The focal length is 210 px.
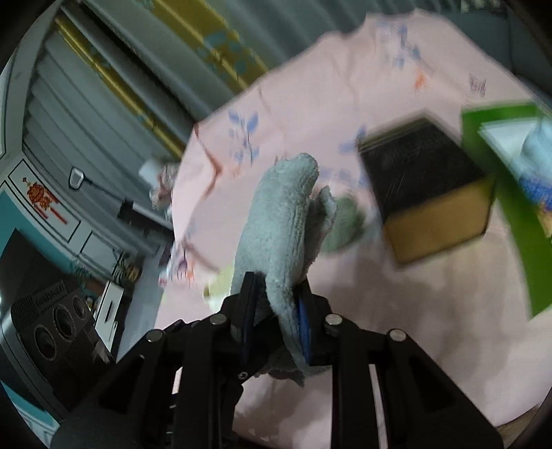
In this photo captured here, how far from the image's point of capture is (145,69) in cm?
78.2

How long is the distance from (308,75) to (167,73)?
800mm

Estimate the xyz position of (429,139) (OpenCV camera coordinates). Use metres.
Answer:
(0.154, -0.089, 0.161)

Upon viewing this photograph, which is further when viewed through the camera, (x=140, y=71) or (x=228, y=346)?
(x=140, y=71)

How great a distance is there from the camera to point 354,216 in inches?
10.29

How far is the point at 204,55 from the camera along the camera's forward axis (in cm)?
73.8

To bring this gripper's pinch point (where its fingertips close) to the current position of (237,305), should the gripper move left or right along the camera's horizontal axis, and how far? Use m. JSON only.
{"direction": "left", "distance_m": 0.018}

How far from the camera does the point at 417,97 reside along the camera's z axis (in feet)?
1.10

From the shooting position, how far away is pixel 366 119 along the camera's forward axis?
1.334ft

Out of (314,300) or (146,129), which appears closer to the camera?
(314,300)

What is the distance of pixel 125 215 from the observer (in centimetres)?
112.5

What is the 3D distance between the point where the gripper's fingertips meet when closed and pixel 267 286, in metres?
0.04

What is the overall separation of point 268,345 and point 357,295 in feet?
0.53

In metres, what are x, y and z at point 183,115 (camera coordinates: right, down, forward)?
(-0.532, -0.627, 1.001)

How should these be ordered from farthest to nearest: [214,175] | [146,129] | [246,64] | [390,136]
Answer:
[146,129] → [246,64] → [214,175] → [390,136]

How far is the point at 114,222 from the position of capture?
1.66 m

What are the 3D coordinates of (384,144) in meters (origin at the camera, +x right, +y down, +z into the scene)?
(0.117, -0.090, 0.199)

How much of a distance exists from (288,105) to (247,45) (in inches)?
22.53

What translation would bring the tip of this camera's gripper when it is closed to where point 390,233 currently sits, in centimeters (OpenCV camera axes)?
(9.5, -3.0, 3.3)

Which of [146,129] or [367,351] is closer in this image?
[367,351]

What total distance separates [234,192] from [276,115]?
0.26m

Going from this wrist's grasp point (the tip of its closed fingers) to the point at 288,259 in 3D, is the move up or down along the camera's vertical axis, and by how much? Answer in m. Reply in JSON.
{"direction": "up", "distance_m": 0.021}

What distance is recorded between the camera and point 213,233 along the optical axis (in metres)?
0.50

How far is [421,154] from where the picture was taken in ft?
0.52

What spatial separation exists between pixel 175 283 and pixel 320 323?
0.49 meters

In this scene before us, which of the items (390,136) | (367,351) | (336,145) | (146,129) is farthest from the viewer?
(146,129)

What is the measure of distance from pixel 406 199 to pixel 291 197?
10.6 cm
